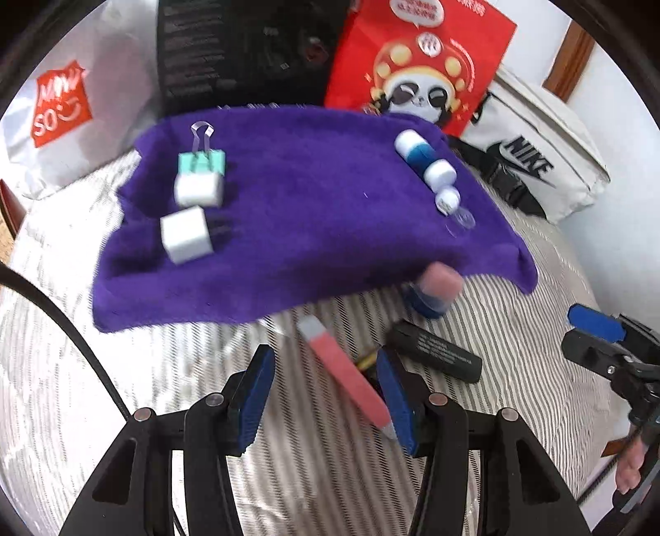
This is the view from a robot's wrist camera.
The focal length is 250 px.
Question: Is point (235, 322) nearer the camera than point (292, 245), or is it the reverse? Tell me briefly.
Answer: The closer one is point (235, 322).

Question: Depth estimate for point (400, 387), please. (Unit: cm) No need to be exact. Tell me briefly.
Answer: That's 8 centimeters.

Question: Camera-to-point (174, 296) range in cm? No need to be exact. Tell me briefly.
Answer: Estimated at 12 centimeters.

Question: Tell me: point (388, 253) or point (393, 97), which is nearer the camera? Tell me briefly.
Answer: That would be point (388, 253).

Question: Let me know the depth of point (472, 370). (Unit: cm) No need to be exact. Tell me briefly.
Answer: Approximately 15 centimeters.

